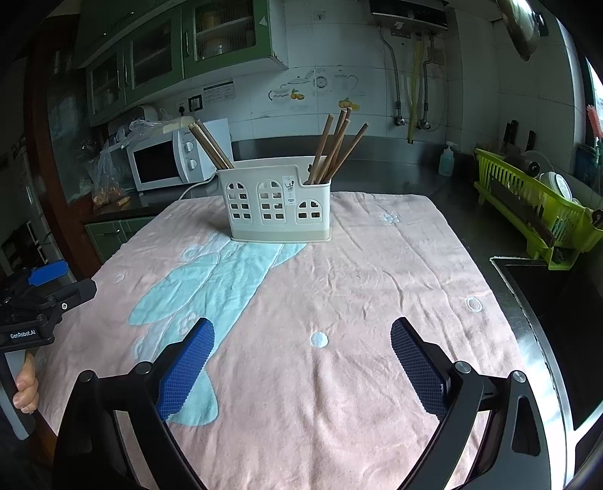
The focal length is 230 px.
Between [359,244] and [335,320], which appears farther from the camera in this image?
[359,244]

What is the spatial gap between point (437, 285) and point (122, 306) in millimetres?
506

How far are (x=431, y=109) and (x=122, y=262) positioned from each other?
131.6cm

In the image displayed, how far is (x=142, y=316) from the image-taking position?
0.937 feet

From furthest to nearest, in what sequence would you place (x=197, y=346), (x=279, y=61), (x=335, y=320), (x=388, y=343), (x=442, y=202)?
1. (x=279, y=61)
2. (x=442, y=202)
3. (x=335, y=320)
4. (x=388, y=343)
5. (x=197, y=346)

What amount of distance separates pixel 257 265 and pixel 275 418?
24.0 cm

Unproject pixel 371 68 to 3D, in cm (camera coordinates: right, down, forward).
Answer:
(32.5, -86.8, 77.2)

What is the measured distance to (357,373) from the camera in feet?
0.701

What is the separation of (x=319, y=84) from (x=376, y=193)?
2.276 feet

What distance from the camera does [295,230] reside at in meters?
0.409

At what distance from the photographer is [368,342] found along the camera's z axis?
24.5cm

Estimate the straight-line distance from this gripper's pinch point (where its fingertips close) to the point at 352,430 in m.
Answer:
0.135

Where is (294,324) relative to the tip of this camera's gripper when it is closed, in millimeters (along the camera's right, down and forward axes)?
(-9, 46, 145)

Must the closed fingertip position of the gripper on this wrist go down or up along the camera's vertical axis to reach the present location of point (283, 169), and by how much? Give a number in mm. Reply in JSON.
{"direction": "up", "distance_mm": 172}

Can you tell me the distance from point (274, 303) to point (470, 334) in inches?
10.44

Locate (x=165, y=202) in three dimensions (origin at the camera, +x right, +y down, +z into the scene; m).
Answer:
(-0.508, -0.202, 0.752)

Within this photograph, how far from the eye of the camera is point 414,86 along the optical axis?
29.72 inches

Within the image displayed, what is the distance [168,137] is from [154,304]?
0.773 m

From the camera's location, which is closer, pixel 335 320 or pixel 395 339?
pixel 395 339

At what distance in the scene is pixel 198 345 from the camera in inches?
3.65

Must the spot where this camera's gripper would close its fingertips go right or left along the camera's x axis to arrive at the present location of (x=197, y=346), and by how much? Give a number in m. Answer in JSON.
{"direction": "left", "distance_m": 0.048}

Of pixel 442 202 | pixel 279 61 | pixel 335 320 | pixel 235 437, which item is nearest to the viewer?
pixel 235 437

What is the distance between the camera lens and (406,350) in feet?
0.306

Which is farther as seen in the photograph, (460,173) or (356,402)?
(460,173)

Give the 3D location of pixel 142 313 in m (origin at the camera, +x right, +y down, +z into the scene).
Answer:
(-0.245, 0.088, 0.292)

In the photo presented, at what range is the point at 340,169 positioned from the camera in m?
0.875

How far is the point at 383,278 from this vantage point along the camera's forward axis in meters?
0.325
